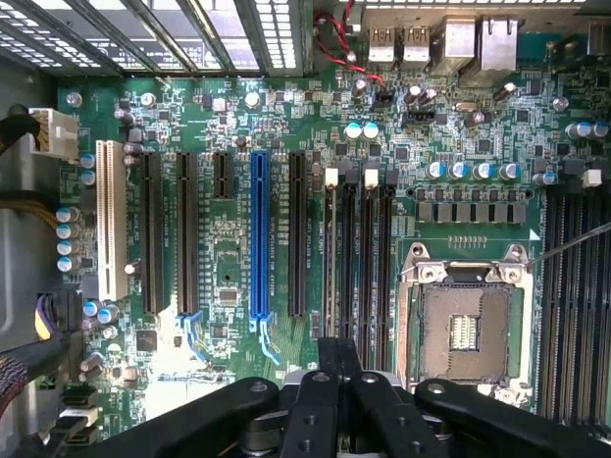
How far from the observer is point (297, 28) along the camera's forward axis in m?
0.158

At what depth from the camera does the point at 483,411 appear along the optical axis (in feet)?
0.297

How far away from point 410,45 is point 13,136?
18.7cm

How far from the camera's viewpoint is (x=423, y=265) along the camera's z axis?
21.2 cm

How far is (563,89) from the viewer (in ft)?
0.696

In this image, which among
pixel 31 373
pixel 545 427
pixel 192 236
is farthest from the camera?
pixel 192 236

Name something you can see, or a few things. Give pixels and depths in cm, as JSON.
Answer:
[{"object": "motherboard", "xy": [317, 140], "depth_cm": 21.5}]

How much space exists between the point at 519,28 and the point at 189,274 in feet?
0.697

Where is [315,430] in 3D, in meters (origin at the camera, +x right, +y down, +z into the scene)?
(0.002, 0.042, 0.080)

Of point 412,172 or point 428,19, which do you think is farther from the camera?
point 412,172

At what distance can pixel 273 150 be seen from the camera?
0.708ft

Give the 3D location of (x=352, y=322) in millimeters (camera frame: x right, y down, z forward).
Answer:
(27, 53, 217)

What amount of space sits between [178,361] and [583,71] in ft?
0.920

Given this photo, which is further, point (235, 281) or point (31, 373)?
point (235, 281)

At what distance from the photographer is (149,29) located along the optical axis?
0.162 metres

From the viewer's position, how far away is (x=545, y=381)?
0.216m

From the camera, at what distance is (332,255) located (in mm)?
216

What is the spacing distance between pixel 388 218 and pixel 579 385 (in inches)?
5.76
